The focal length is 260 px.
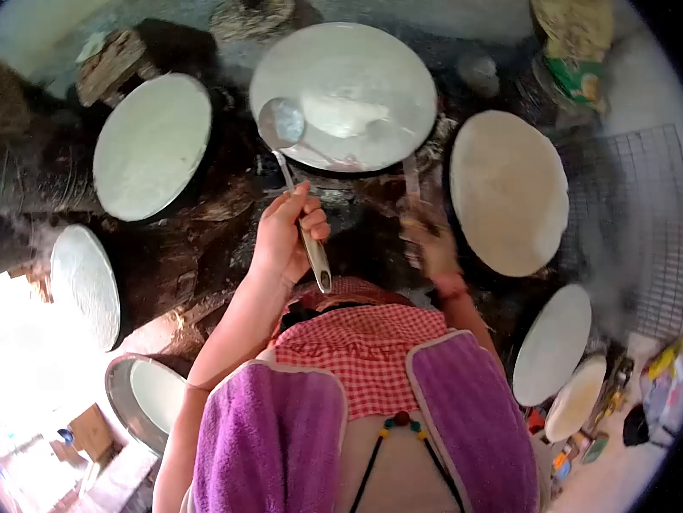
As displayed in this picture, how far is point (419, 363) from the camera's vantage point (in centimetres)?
24.8

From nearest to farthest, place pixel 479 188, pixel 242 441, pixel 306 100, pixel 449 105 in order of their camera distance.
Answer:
pixel 242 441 < pixel 306 100 < pixel 479 188 < pixel 449 105

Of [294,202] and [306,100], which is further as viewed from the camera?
[306,100]

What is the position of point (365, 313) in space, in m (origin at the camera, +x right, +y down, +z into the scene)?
(0.034, 0.080, 0.369)

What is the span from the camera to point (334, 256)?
123.9 cm

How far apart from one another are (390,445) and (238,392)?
0.132 meters

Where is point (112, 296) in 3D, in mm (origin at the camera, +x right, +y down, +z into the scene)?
(-568, 104, 464)

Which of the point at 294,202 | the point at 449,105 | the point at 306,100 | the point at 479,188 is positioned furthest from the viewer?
the point at 449,105

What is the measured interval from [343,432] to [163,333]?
1.605 m

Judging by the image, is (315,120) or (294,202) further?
(315,120)

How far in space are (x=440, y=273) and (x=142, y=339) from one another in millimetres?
1829

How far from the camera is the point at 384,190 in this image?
0.958 m

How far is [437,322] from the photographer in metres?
0.331

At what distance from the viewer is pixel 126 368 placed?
707 millimetres

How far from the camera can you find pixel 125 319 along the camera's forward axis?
53.1 centimetres

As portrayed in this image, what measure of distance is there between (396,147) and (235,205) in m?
0.575

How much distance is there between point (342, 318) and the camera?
363mm

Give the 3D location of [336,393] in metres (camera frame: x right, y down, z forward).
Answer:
(-0.002, 0.116, 0.202)

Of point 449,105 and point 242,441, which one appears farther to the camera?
point 449,105

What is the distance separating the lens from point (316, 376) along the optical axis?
215mm

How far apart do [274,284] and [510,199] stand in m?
0.511

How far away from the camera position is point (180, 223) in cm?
87.7

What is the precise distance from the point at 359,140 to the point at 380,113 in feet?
0.232
